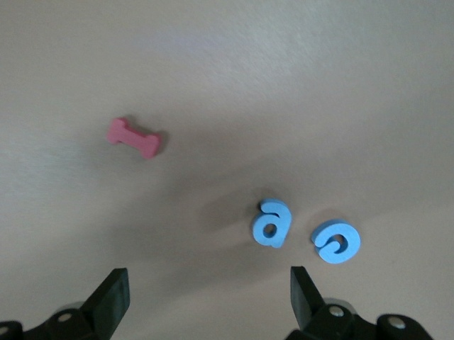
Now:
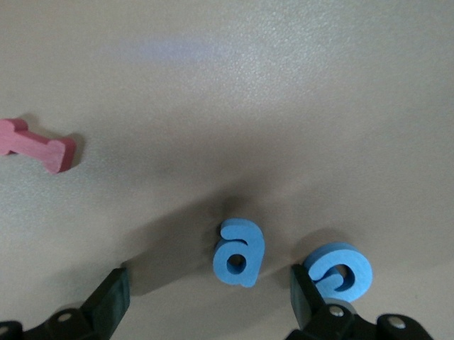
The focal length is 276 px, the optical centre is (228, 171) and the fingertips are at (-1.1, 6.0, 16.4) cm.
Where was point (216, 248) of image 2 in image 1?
[256, 218]
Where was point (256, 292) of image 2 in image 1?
[280, 252]
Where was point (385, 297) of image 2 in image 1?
[369, 260]
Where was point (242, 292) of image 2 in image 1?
[273, 251]
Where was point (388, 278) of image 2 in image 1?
[372, 247]
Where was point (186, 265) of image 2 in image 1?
[233, 230]
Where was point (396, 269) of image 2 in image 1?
[378, 240]
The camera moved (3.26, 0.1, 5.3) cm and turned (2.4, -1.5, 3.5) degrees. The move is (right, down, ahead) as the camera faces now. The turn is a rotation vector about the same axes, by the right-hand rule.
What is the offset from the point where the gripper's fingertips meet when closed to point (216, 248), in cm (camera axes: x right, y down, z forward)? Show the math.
In image 1: (256, 218)
Lens distortion: small
Without the rotation = (256, 218) rotated by (-2.4, 1.5, -3.5) degrees = (267, 228)
Parallax in x = 267 − 216 = 51 px
Pixels from centre = 267 − 228 = 39 px
Depth = (focal length × move right − pixels from centre × move ahead) / parallax = (276 × 3.26 − 39 × 5.3) / 51 = (899.76 − 206.7) / 51 = 693.06 / 51 = 13.6 cm
Right of the camera = (x − centre x) × depth / focal length = (216 − 228) × 13.6 / 276 = -0.6 cm
Down from the camera = (y − centre y) × depth / focal length = (248 − 171) × 13.6 / 276 = 3.8 cm
From the fingertips = (right, down, depth) − fingertips = (-0.6, 3.8, 13.6) − (-1.1, 6.0, 16.4) = (0.5, -2.2, -2.8) cm
Would the fingertips close on that exact spot? no
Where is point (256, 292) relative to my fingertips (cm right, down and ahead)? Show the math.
In image 1: (280, 252)
Lens distortion: small
Without the rotation = (280, 252) rotated by (-2.4, 1.5, -3.5) degrees = (294, 262)
Parallax in x = 294 − 256 = 38 px
Pixels from centre = 294 − 228 = 66 px
Depth = (focal length × move right − pixels from centre × move ahead) / parallax = (276 × 3.26 − 66 × 5.3) / 38 = (899.76 − 349.8) / 38 = 549.96 / 38 = 14.5 cm
Right of the camera = (x − centre x) × depth / focal length = (256 − 228) × 14.5 / 276 = 1.5 cm
Down from the camera = (y − centre y) × depth / focal length = (292 − 171) × 14.5 / 276 = 6.4 cm
From the fingertips = (right, down, depth) − fingertips = (1.5, 6.4, 14.5) − (-1.1, 6.0, 16.4) = (2.6, 0.4, -1.9) cm
Would the fingertips close on that exact spot? maybe
